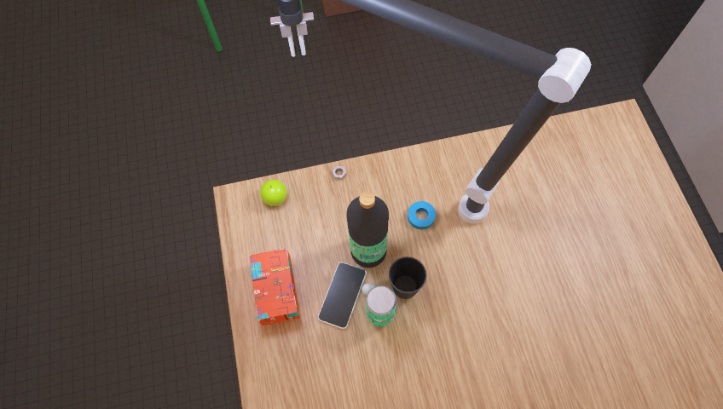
Would the cup @ [407, 277] be more than 3.1 m from the camera in this shot?
A. Yes
B. No
B. No
What's the camera's distance to the bottle @ [367, 229]?
A. 1.13 m
B. 0.51 m
C. 0.76 m
A. 1.13 m
How far into the scene is the box @ [274, 286], counting from the camera?
A. 5.86 m
B. 1.27 m
C. 12.56 m
D. 2.73 m
B. 1.27 m
From this vantage point, how far off is the can @ [380, 305]?
A. 1.19 m
B. 2.06 m
A. 1.19 m
how far is it point [379, 308] to the box @ [274, 286]
A. 0.26 m
B. 1.00 m
C. 0.51 m
A. 0.26 m
What is the Euclidean distance between the bottle @ [367, 229] and point [255, 292]?
A. 0.62 m
B. 0.33 m
C. 0.17 m
B. 0.33 m
Which object has the greater depth, point [282, 200] or point [379, 308]?
A. point [379, 308]
B. point [282, 200]
B. point [282, 200]
